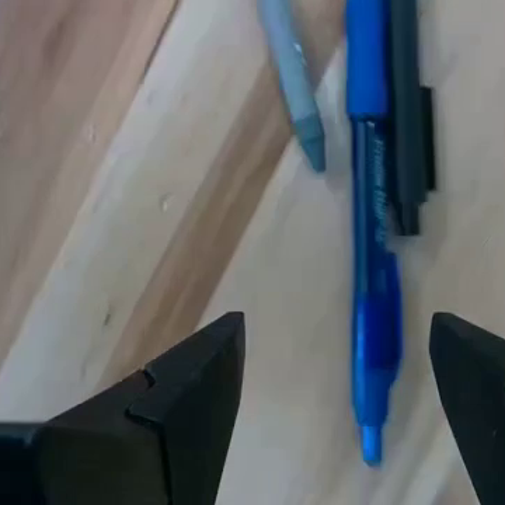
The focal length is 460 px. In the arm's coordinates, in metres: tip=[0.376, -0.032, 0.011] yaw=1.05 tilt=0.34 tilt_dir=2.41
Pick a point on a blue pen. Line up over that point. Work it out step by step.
Blue pen: at (371, 239)
Where the gripper would land: (333, 320)
Offset right in the image ≈ 0.009 m
Offset up in the image ≈ 0.024 m
Image right, in the arm's axes = (cos(yaw), sin(yaw)) = (cos(1.05), sin(1.05)) = (0.498, 0.867)
Image up, in the arm's axes = (-sin(yaw), cos(yaw)) = (-0.867, 0.498)
Move = offset right × image right + offset up × image up = 0.009 × (0.498, 0.867) + 0.024 × (-0.867, 0.498) = (-0.016, 0.020) m
Target = tip + move = (0.376, -0.032) + (-0.016, 0.020) = (0.360, -0.012) m
Length of the move = √((-0.016)² + 0.020²) = 0.026 m
Lined up to begin with (within 0.02 m)? 0.026 ≥ 0.02, so no
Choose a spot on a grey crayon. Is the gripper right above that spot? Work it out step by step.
Grey crayon: at (291, 76)
Where the gripper would land: (333, 320)
Offset right in the image ≈ -0.012 m
Offset up in the image ≈ 0.069 m
Image right, in the arm's axes = (cos(yaw), sin(yaw)) = (cos(1.05), sin(1.05)) = (0.498, 0.867)
Image up, in the arm's axes = (-sin(yaw), cos(yaw)) = (-0.867, 0.498)
Move = offset right × image right + offset up × image up = -0.012 × (0.498, 0.867) + 0.069 × (-0.867, 0.498) = (-0.066, 0.024) m
Target = tip + move = (0.376, -0.032) + (-0.066, 0.024) = (0.310, -0.008) m
Length of the move = √((-0.066)² + 0.024²) = 0.070 m
Lined up (within 0.02 m)? 0.070 ≥ 0.02, so no
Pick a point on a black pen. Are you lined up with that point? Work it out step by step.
Black pen: at (413, 128)
Where the gripper would land: (333, 320)
Offset right in the image ≈ 0.021 m
Offset up in the image ≈ 0.054 m
Image right, in the arm's axes = (cos(yaw), sin(yaw)) = (cos(1.05), sin(1.05)) = (0.498, 0.867)
Image up, in the arm's axes = (-sin(yaw), cos(yaw)) = (-0.867, 0.498)
Move = offset right × image right + offset up × image up = 0.021 × (0.498, 0.867) + 0.054 × (-0.867, 0.498) = (-0.036, 0.045) m
Target = tip + move = (0.376, -0.032) + (-0.036, 0.045) = (0.340, 0.013) m
Length of the move = √((-0.036)² + 0.045²) = 0.058 m
Lined up (within 0.02 m)? 0.058 ≥ 0.02, so no
